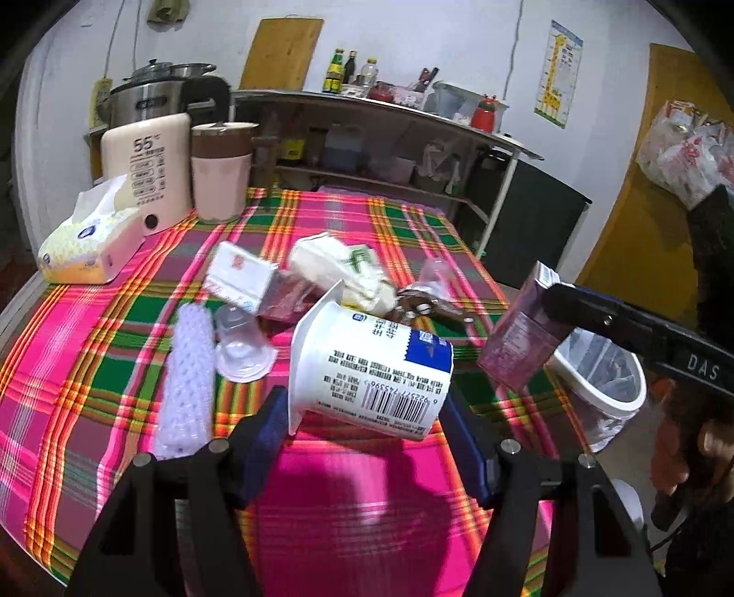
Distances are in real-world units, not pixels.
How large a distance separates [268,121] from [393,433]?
48.48 inches

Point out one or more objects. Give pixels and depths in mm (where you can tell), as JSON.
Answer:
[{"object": "white yogurt cup", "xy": [372, 367], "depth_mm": 105}, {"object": "plaid table", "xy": [91, 367]}]

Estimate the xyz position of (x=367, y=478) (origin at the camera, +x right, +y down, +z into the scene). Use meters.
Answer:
(0.003, 0.092, 0.141)

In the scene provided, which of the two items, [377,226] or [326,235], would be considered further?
[377,226]

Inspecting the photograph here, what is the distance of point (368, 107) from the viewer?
2.423 feet

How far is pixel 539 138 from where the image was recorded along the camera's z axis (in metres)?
1.050

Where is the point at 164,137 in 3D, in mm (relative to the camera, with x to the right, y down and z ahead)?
(-243, -219, 230)

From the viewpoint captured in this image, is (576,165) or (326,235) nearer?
(326,235)

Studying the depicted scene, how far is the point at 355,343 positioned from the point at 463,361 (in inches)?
6.03

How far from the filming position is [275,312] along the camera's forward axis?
0.186 meters

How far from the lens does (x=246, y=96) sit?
641 mm

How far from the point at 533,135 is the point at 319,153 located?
1.100 meters

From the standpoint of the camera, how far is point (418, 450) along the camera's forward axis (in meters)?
0.160

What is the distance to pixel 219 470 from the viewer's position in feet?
0.202

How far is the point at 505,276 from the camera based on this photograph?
1395 mm

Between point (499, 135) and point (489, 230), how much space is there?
1.230 feet

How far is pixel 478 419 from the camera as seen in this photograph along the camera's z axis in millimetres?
87

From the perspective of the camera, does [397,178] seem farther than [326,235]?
Yes
